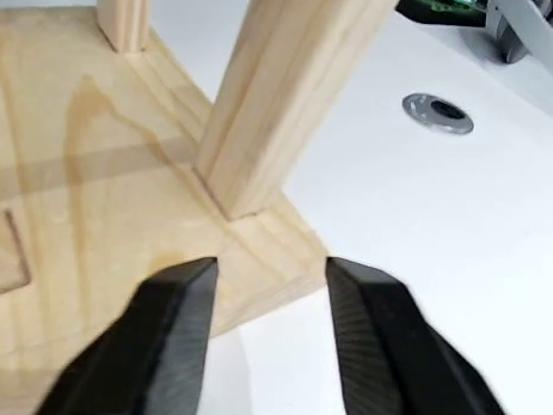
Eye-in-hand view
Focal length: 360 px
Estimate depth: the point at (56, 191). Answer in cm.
13.8 centimetres

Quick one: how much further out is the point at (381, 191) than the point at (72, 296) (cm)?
11.4 centimetres

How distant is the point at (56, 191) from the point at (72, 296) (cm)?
4.8 centimetres

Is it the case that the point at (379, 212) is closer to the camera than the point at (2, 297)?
no

